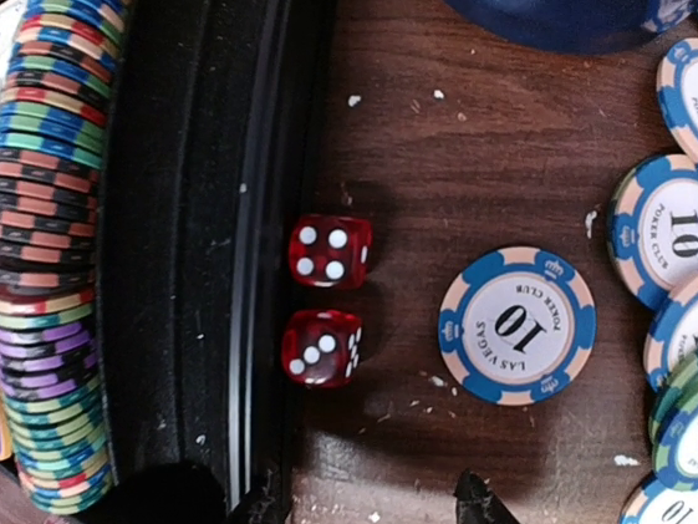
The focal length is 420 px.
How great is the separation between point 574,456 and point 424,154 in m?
0.091

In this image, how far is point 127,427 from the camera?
0.112 meters

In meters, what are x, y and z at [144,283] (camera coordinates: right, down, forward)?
(-0.058, 0.006, 0.111)

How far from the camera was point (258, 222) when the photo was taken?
0.081 m

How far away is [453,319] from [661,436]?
0.065 m

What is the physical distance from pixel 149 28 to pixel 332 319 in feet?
0.326

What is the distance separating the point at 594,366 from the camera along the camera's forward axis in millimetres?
94

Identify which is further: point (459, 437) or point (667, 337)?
point (459, 437)

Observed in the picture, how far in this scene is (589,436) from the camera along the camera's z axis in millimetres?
95

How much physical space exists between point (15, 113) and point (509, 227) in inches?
5.08

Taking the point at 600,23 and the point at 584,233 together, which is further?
the point at 584,233

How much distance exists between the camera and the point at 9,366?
0.288ft

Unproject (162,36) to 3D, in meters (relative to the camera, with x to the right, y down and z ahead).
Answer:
(-0.055, -0.066, 0.103)

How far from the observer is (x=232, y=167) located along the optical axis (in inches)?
4.09

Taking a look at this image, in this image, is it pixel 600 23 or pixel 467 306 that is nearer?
pixel 600 23

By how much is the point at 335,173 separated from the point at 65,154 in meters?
0.071

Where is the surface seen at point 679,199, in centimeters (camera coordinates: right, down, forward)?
(7.9, -1.5, 7.9)

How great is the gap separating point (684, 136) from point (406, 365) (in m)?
0.092

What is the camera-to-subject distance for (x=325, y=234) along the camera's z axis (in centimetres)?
9.2

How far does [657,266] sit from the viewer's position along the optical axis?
8.2 cm

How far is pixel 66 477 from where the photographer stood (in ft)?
0.312
